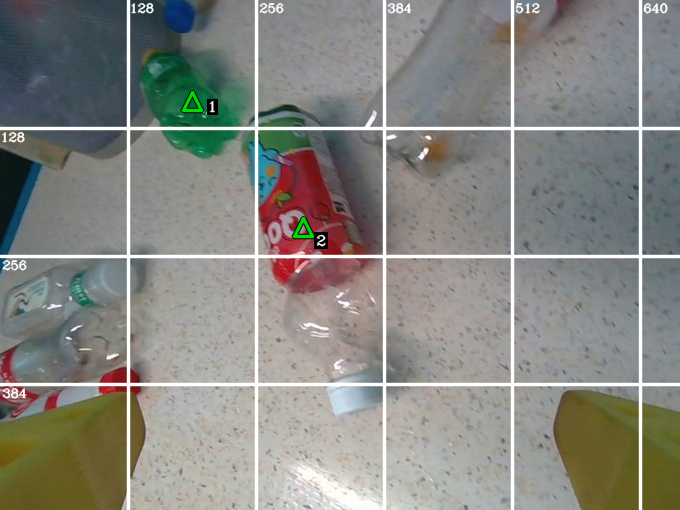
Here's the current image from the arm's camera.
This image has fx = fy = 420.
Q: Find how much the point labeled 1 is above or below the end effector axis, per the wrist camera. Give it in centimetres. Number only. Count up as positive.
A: 3.6
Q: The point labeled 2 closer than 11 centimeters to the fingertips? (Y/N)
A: N
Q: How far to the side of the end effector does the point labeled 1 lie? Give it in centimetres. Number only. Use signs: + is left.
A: 13.6
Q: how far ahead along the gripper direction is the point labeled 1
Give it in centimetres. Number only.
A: 32.2
